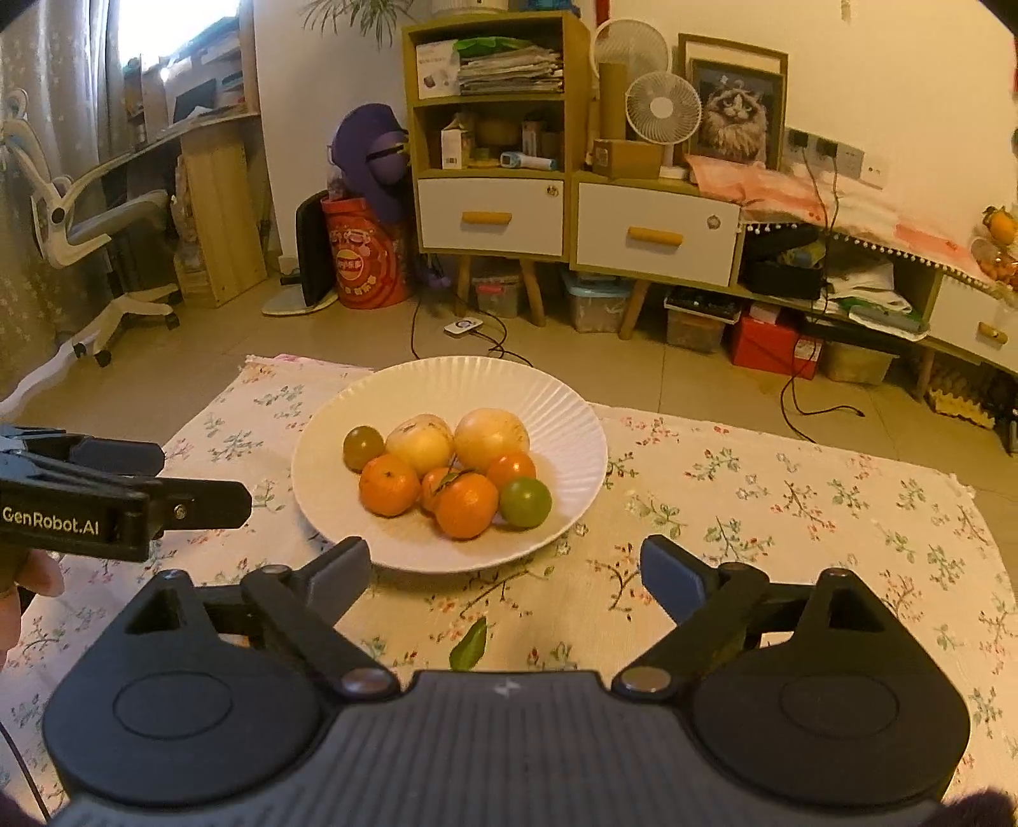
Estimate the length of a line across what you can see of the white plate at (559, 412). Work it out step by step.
Actual span ~ 20.6 cm
Edges: (293, 489), (606, 440)
Span in the image = sqrt((606 - 293)**2 + (489 - 440)**2) = 317 px
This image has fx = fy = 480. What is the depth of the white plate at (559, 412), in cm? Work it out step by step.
Depth = focal length * actual span / span in the image = 480 * 20.6 / 317 = 31.2 cm
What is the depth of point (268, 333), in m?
1.290
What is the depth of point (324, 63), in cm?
109.3
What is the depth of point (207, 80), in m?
1.253
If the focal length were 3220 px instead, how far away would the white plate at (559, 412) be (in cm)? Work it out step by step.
Depth = focal length * actual span / span in the image = 3220 * 20.6 / 317 = 209.2 cm
